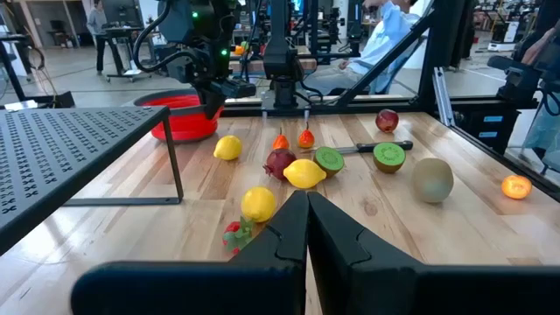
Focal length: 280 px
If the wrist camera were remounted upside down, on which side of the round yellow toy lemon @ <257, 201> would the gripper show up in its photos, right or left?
left
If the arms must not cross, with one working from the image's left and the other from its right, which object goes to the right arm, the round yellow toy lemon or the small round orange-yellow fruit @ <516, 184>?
the small round orange-yellow fruit
